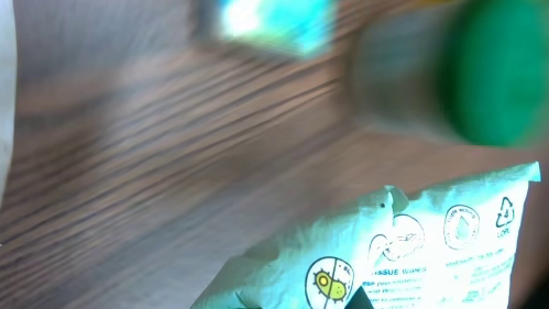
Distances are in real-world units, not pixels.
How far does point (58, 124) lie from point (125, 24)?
5.0cm

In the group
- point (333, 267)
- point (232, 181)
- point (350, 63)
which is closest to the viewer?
point (333, 267)

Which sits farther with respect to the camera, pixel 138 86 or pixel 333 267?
pixel 138 86

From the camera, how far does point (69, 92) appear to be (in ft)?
0.497

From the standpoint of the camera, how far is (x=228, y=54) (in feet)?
0.592

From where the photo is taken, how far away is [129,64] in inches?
6.31

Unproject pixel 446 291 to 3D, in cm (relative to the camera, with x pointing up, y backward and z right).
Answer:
(-4.1, -10.0, 5.1)

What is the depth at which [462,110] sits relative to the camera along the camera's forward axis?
14.3 centimetres

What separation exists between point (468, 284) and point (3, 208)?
0.170 m

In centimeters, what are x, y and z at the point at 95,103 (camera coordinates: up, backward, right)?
(2.1, -15.6, -7.4)

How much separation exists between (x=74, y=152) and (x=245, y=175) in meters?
0.079

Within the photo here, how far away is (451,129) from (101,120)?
5.91 inches

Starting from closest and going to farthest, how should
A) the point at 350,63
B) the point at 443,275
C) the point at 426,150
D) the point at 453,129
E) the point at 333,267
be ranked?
the point at 333,267 < the point at 443,275 < the point at 453,129 < the point at 350,63 < the point at 426,150

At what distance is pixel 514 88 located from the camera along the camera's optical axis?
6.20 inches

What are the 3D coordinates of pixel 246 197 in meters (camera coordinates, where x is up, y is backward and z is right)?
(-0.023, -0.195, -0.014)

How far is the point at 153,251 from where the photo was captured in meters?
0.176

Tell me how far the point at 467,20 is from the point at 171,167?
0.475 feet

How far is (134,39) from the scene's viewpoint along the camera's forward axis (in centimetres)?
16.0

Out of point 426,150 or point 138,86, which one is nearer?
point 138,86

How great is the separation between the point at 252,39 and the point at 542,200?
15.09 inches

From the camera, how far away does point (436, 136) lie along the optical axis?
16.4 cm

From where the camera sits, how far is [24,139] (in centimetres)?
14.6

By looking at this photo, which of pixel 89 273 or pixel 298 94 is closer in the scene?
pixel 89 273
